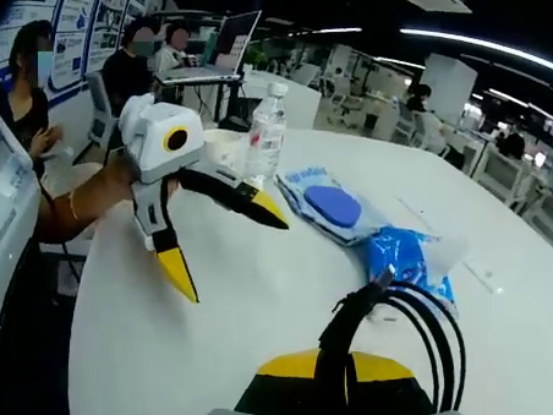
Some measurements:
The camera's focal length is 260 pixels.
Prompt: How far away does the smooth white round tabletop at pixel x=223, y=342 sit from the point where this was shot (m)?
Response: Close to 0.212 m.

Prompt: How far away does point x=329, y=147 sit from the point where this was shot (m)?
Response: Close to 0.742 m.

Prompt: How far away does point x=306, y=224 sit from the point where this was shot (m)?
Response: Close to 0.388 m.

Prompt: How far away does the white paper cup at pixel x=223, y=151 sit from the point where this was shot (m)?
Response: Close to 0.434 m.

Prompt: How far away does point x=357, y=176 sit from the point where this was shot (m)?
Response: Close to 0.586 m.

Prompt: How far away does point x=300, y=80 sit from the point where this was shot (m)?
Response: Close to 2.683 m.

